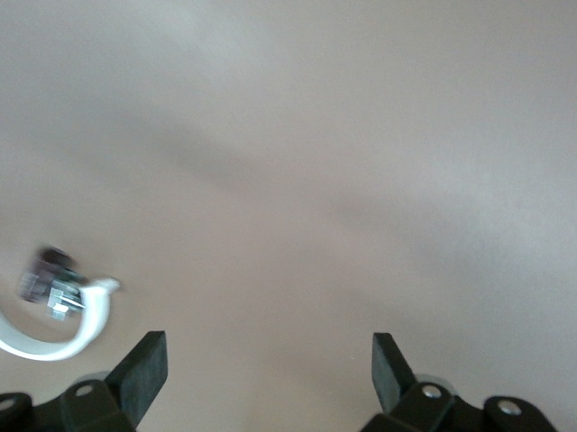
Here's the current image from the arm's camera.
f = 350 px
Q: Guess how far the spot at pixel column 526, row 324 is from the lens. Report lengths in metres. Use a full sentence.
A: The range from the camera to the spot at pixel column 526, row 324 is 0.383 metres.
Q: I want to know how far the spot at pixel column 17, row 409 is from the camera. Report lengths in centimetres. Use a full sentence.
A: From where the picture was taken, the spot at pixel column 17, row 409 is about 9.4 centimetres away.
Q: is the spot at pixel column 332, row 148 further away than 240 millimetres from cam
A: yep
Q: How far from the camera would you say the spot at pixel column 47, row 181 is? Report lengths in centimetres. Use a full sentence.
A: The range from the camera to the spot at pixel column 47, row 181 is 38.6 centimetres.
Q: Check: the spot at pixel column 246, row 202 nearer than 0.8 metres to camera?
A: yep
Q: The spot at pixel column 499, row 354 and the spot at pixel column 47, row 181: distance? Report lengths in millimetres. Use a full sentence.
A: distance from the spot at pixel column 499, row 354 to the spot at pixel column 47, row 181 is roughly 547 millimetres
